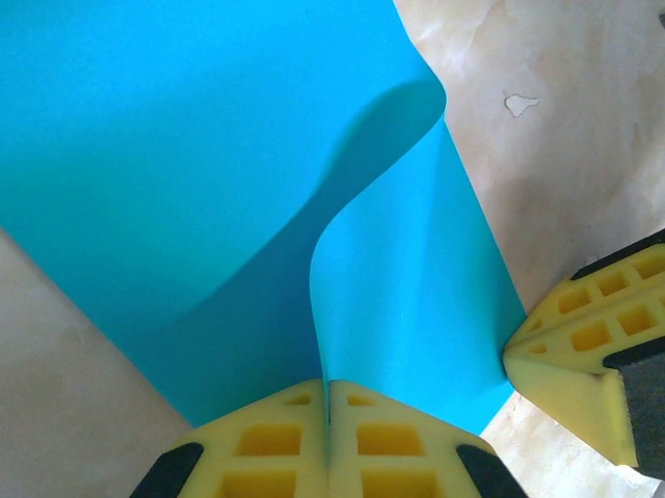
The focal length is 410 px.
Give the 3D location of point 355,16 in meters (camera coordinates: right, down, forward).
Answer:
(0.007, -0.056, 0.097)

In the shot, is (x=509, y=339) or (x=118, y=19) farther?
(x=509, y=339)

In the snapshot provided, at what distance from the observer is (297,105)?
9.2cm

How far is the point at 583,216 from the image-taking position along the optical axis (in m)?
0.152

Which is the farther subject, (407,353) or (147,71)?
(407,353)

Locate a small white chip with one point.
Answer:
(520, 104)

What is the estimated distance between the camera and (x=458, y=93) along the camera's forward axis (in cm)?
11.6

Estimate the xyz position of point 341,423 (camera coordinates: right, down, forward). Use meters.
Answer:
(0.003, 0.030, 0.071)

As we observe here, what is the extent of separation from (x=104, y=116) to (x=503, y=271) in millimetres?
118

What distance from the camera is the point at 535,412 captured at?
0.149m

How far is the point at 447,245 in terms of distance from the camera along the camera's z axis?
11.8cm

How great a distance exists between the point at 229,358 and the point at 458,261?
0.235 ft

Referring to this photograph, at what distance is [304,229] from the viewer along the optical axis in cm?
9.6

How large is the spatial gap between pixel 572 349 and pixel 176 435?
0.344 feet

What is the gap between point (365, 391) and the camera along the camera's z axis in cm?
8.4

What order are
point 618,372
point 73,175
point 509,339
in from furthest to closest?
point 509,339
point 618,372
point 73,175

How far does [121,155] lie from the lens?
2.97 inches

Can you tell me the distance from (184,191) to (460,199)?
78mm
